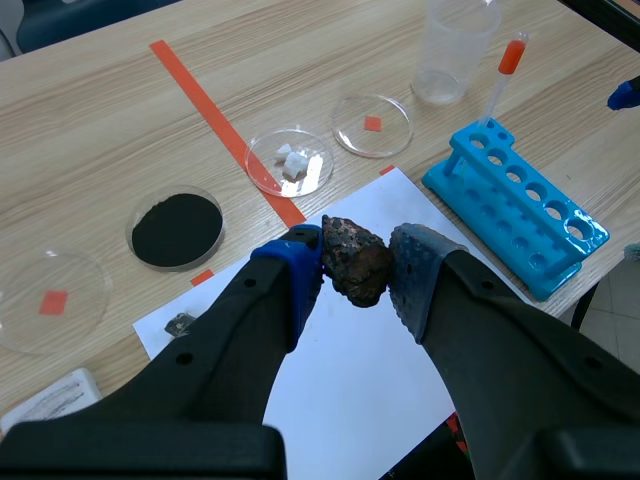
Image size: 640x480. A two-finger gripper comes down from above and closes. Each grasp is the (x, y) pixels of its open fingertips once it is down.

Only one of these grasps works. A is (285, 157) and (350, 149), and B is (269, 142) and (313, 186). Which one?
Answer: B

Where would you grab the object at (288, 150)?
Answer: [[275, 177], [305, 151]]

